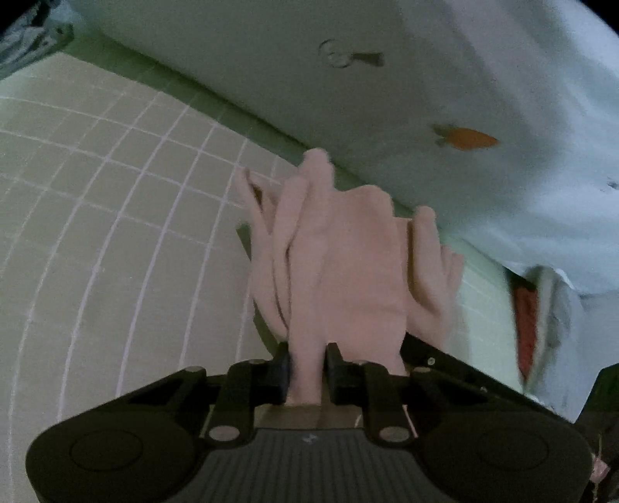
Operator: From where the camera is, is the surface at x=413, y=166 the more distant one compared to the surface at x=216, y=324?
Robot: Yes.
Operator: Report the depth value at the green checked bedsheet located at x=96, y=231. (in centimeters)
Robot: 17.2 centimeters.
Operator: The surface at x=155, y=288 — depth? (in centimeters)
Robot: 18.5 centimeters.
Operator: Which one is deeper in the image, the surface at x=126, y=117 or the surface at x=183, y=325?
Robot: The surface at x=126, y=117.
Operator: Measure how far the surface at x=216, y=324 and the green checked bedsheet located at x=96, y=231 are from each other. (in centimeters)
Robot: 11.9 centimeters.
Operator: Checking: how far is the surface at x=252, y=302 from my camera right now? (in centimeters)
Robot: 22.0 centimeters.
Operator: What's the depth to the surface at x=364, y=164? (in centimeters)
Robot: 31.3 centimeters.
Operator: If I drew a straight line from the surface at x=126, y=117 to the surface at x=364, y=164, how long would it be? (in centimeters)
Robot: 27.2 centimeters.
